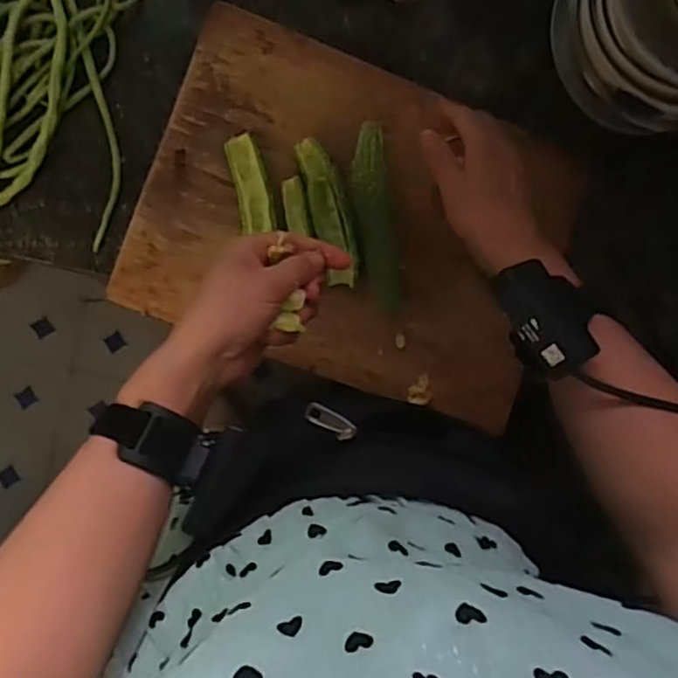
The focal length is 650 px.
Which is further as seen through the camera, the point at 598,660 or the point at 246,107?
the point at 246,107

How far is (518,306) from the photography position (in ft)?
1.267

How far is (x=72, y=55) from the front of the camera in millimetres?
544

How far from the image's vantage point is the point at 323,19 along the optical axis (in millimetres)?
590

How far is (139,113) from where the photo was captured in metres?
0.574

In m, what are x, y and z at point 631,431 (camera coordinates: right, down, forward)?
(0.164, 0.052, 0.364)

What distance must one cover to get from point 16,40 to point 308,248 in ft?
1.056

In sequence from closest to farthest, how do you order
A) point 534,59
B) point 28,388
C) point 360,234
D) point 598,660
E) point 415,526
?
point 598,660
point 415,526
point 360,234
point 534,59
point 28,388

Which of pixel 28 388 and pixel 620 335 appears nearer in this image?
pixel 620 335

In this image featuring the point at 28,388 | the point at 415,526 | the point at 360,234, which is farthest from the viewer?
the point at 28,388

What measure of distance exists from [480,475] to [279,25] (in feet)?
1.354

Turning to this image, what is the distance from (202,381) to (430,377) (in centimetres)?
26.0

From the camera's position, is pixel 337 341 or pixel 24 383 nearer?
pixel 337 341

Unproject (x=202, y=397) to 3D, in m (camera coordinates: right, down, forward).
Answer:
(-0.084, 0.036, 0.396)

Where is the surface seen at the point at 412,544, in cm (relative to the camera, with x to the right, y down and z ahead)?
(3.9, 10.9, 34.5)

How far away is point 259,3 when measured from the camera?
0.580 meters

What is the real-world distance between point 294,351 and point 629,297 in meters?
0.331

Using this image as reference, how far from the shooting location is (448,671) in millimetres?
217

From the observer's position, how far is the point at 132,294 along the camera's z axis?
558mm

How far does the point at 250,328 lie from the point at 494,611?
0.749ft

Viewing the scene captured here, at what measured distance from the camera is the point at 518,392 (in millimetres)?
601

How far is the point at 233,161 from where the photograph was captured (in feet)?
1.814

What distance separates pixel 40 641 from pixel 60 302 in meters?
1.051
